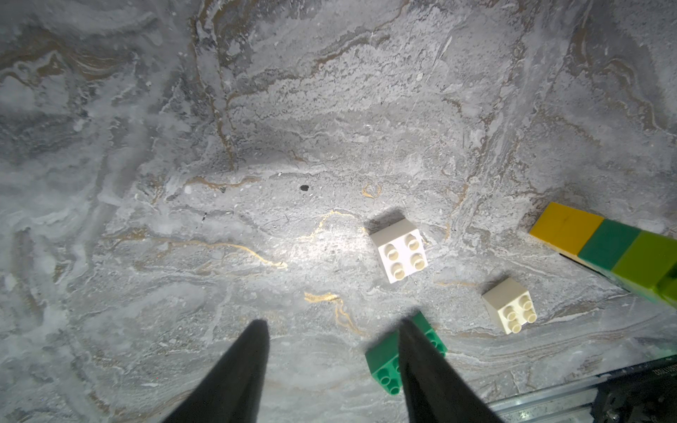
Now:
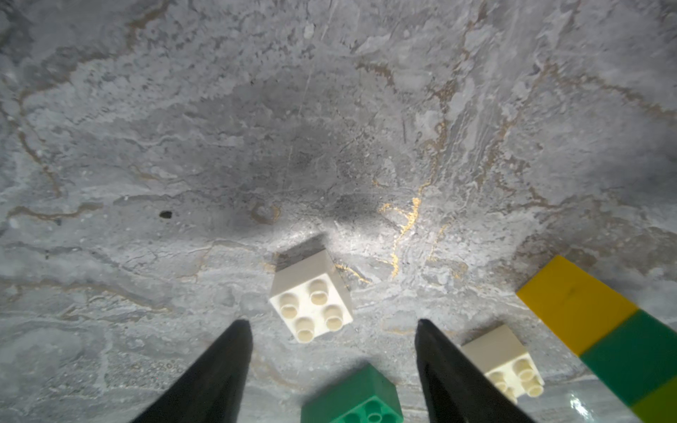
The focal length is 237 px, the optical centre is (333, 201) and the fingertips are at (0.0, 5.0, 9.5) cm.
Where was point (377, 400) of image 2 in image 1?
[433, 332]
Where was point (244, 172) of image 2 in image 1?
[364, 160]
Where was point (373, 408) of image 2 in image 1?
[430, 339]
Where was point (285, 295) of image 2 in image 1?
[388, 245]
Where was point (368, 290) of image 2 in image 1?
[428, 251]
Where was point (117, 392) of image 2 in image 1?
[219, 345]
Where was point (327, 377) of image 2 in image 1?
[388, 324]
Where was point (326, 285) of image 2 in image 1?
[416, 238]
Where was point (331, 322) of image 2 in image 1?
[418, 264]
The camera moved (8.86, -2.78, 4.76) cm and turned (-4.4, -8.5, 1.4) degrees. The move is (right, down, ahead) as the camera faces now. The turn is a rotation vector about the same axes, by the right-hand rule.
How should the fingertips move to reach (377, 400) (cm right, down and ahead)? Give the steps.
Match in image 1: (433, 332)
Lens distortion: small
With the camera's turn undone = (433, 332) rotated by (4.4, 8.5, -1.4) degrees = (476, 315)
Shift in x = 476 - 377 = 99 px
Pixels from centre = 476 - 333 = 143 px
Depth = (focal length * move right - pixels from centre * move ahead) / shift = (237 * 8.86 - 143 * 4.76) / 99 = (2099.82 - 680.68) / 99 = 1419.14 / 99 = 14.3 cm
Right of the camera ~ 2.7 cm
Down from the camera ~ 11.3 cm
From the fingertips = (right, down, depth) - fingertips = (2.7, 11.3, 14.3) - (0.0, 5.0, 9.5) = (2.7, 6.3, 4.8) cm
Between the fingers? no
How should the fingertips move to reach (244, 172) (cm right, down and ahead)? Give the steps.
Match in image 1: (364, 160)
Lens distortion: small
With the camera's turn undone = (364, 160) rotated by (4.4, 8.5, -1.4) degrees = (400, 138)
Shift in x = 400 - 244 = 156 px
Pixels from centre = 400 - 333 = 67 px
Depth = (focal length * move right - pixels from centre * move ahead) / shift = (237 * 8.86 - 67 * 4.76) / 156 = (2099.82 - 318.92) / 156 = 1780.9 / 156 = 11.4 cm
Right of the camera = (x - centre x) * depth / focal length = (244 - 333) * 11.4 / 237 = -4.3 cm
Down from the camera = (y - centre y) * depth / focal length = (172 - 201) * 11.4 / 237 = -1.4 cm
From the fingertips = (right, down, depth) - fingertips = (-4.3, -1.4, 11.4) - (0.0, 5.0, 9.5) = (-4.3, -6.4, 1.9) cm
Between the fingers? no
